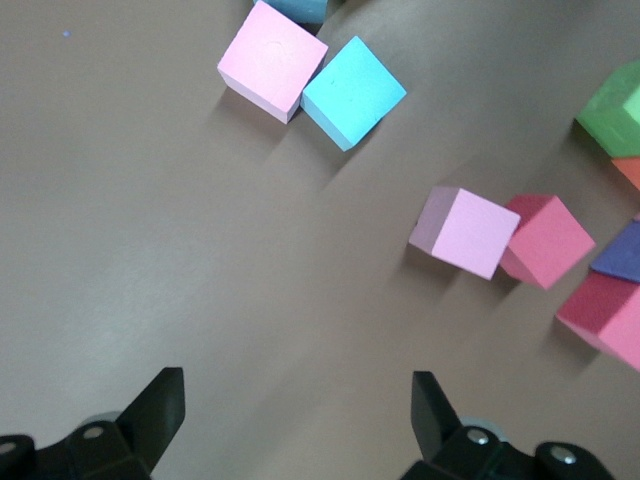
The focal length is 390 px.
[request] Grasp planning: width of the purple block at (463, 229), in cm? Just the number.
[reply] 8.0
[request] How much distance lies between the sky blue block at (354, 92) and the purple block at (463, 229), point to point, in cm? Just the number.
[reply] 14.2
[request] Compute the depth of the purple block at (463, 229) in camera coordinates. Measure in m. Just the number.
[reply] 0.322
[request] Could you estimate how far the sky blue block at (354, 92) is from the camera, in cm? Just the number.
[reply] 30.1
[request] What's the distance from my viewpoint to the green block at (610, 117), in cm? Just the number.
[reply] 34.1
